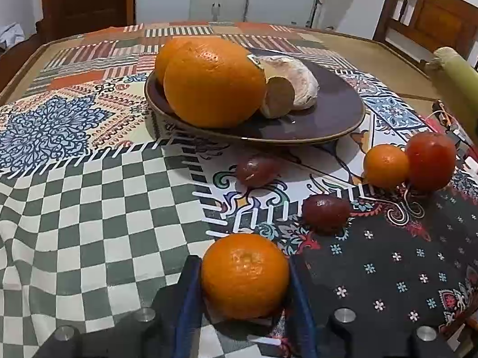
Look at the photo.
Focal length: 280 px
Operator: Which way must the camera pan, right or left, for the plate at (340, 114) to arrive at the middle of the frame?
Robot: right
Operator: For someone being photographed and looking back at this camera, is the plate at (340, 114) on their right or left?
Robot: left
